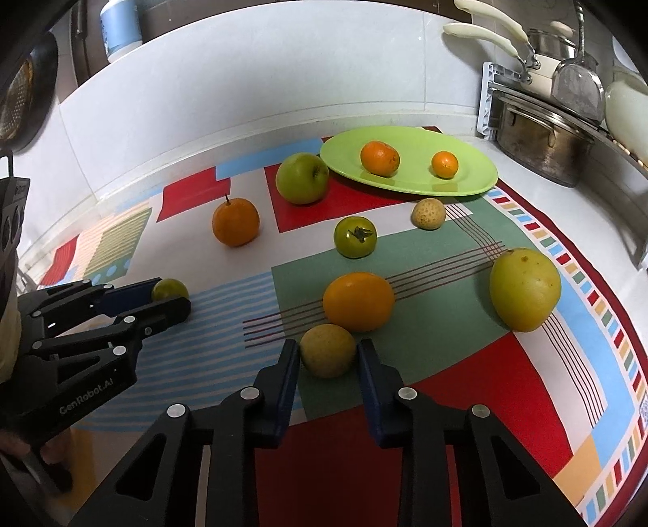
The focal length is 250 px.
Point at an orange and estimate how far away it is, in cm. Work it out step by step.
Position in the image: (359, 300)
Edge pixels: (322, 302), (394, 302)
Apparent size = 394 − 322 = 72 px
True size ≈ 3.7 cm
Distance from the camera = focal length × true size / apparent size = 250 × 3.7 / 72 = 12.8 cm
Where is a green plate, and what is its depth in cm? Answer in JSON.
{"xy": [417, 145], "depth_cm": 30.2}
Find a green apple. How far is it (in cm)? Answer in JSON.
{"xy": [302, 174], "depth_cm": 20.0}
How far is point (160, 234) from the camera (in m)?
0.232
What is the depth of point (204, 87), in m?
0.233
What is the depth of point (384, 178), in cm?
23.0
